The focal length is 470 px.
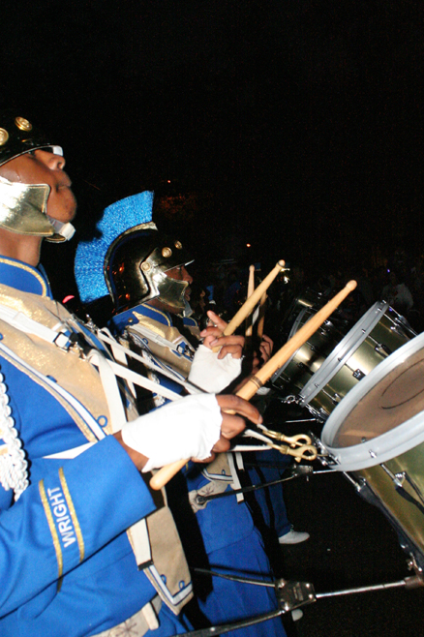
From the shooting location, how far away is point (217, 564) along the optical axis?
2.52 meters

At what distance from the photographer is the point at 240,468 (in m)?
3.08

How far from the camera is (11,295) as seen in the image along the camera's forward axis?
5.13ft

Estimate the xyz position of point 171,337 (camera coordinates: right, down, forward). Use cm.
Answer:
(-31, 14, 359)

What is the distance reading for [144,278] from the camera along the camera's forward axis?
376cm

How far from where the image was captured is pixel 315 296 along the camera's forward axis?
3.92 m

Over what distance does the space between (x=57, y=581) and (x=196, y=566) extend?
4.56ft

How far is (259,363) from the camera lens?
3100 millimetres

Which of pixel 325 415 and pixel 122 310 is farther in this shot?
pixel 122 310

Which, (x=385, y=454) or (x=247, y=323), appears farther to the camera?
(x=247, y=323)

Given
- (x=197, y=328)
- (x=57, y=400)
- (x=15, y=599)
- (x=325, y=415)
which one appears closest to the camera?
(x=15, y=599)

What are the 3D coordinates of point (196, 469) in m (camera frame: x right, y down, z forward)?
(-0.09, 0.81, 2.56)

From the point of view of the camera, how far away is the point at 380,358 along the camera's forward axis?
7.21ft

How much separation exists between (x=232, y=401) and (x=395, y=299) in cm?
714

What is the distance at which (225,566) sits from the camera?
2.50 meters

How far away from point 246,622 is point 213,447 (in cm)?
51

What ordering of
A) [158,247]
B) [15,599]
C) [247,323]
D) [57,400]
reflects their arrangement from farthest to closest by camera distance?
[158,247] → [247,323] → [57,400] → [15,599]

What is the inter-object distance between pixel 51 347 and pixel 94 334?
0.27m

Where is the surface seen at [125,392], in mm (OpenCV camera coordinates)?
(-305, 261, 1663)

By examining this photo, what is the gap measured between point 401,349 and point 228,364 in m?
0.77

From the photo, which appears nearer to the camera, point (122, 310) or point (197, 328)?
point (122, 310)

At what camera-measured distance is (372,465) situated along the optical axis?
1.57m

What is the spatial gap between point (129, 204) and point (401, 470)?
3.02 meters
